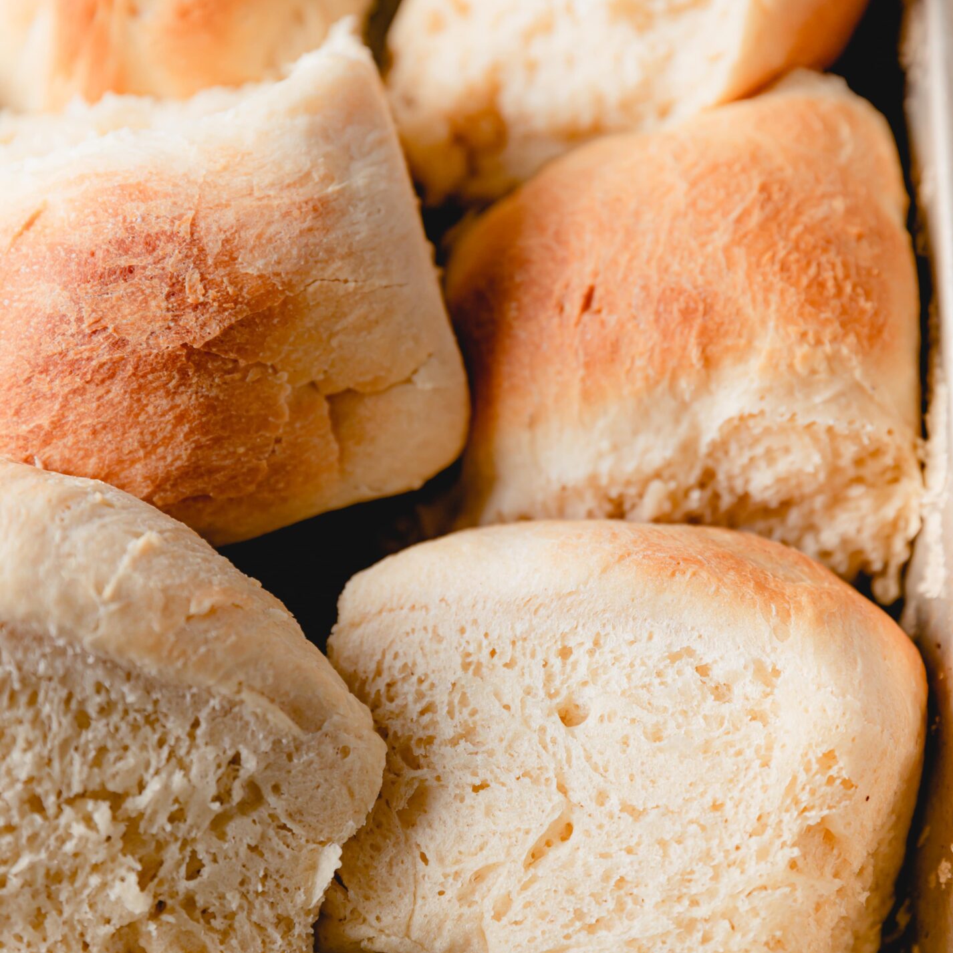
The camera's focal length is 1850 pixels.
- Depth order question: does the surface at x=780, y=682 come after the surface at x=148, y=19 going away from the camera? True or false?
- false
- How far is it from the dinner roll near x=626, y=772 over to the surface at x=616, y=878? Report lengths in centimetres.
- 1.2cm
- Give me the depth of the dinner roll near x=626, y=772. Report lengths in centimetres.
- 21.9cm
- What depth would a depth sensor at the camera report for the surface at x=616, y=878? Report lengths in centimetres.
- 21.7cm
